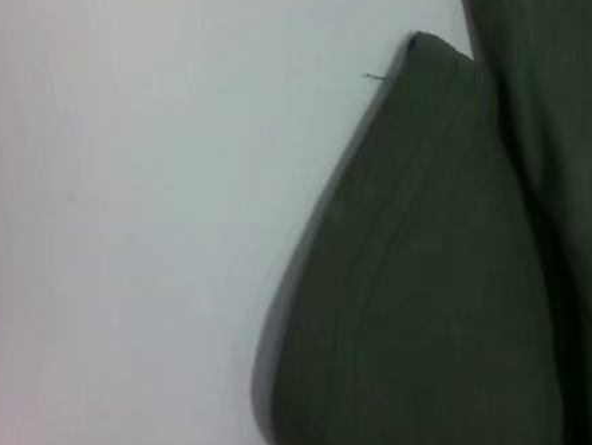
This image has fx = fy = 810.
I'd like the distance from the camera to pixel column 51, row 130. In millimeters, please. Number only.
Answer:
177
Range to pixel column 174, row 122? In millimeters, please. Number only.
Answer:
190
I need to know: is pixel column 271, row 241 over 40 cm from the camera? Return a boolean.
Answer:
false
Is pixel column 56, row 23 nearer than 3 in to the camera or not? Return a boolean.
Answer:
false
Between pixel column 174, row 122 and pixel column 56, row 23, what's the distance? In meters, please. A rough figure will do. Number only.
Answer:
0.03
